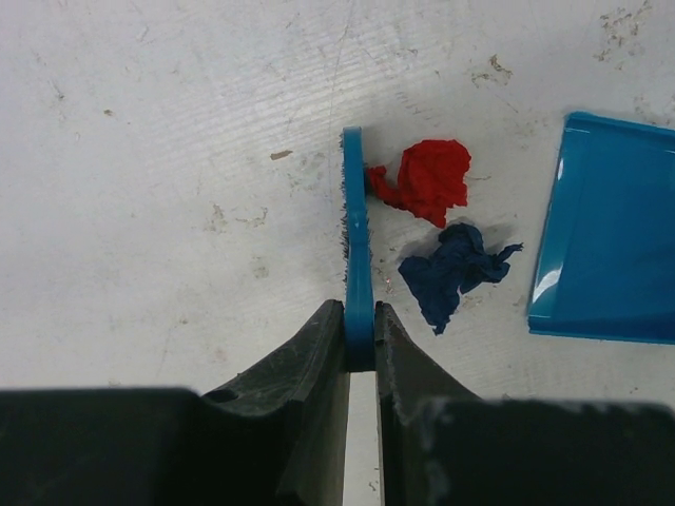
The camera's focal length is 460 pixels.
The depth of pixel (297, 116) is 25.5 cm.
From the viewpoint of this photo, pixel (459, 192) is 24.9 cm away.
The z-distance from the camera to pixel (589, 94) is 23.5 cm.
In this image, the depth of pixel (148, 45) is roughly 25.2 cm.
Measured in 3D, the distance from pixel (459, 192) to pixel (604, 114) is 9.0 cm.
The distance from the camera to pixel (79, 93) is 26.3 cm.
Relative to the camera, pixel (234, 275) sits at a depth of 28.6 cm.
